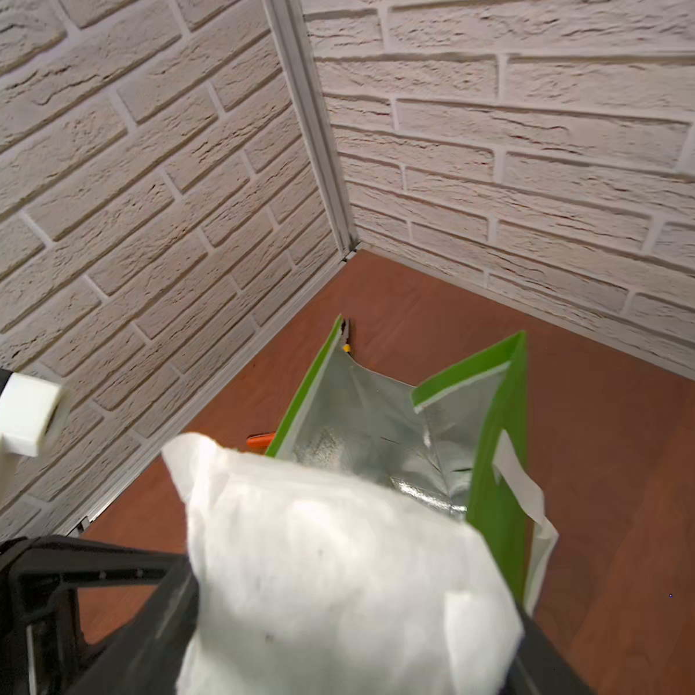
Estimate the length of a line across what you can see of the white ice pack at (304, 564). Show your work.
Actual size: about 5.7 cm
Endpoints: (190, 564), (496, 564)
Size in the image = 496 - 190 = 306 px
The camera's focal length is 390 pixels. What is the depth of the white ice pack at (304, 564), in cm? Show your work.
Depth = focal length * actual size / size in the image = 390 * 5.7 / 306 = 7.3 cm
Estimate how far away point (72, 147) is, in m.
0.440
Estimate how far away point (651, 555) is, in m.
0.365
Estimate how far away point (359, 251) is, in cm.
73.4
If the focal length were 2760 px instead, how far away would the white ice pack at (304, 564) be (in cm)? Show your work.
Depth = focal length * actual size / size in the image = 2760 * 5.7 / 306 = 51.4 cm
